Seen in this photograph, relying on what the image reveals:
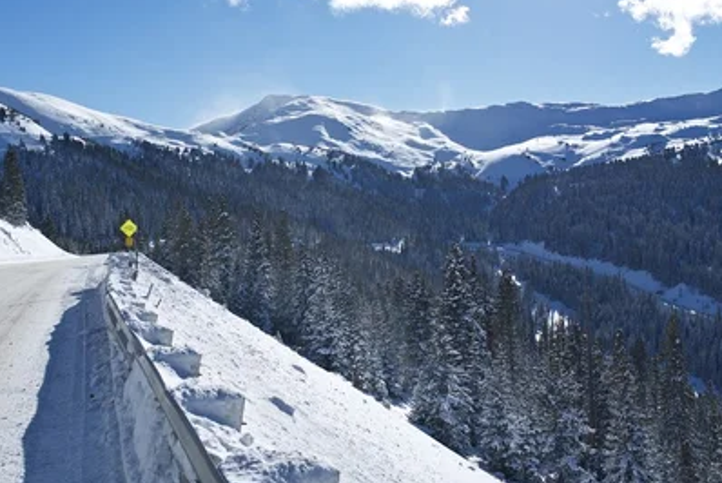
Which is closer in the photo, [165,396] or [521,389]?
[165,396]

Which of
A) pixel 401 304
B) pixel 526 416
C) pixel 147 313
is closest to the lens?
pixel 147 313

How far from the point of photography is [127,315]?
522 inches

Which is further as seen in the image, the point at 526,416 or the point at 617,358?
the point at 617,358

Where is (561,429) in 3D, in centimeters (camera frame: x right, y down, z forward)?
(1378, 1300, 4489)

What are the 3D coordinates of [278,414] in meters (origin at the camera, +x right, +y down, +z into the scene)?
(-1.80, 3.73, 13.41)

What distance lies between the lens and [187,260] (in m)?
65.7

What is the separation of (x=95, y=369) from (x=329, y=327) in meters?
42.6

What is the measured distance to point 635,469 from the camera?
154 feet

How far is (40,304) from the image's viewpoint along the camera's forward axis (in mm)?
20776

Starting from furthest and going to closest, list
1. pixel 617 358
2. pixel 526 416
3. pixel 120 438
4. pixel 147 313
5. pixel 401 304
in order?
pixel 401 304, pixel 617 358, pixel 526 416, pixel 147 313, pixel 120 438

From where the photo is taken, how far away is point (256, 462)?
17.5ft

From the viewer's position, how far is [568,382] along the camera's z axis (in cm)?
4718

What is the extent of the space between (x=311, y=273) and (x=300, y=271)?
375 cm

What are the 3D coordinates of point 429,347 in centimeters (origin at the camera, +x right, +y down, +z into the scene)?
(554, 882, 5259)

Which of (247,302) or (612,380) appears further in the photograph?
(247,302)

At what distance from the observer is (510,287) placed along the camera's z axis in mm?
66084

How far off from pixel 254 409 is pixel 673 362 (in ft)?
234

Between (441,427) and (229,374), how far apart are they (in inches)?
1279

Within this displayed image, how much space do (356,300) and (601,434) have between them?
29.7 m

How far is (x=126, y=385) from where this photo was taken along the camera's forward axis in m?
9.51

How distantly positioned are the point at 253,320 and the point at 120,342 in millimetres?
50434

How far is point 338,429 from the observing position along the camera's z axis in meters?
16.4
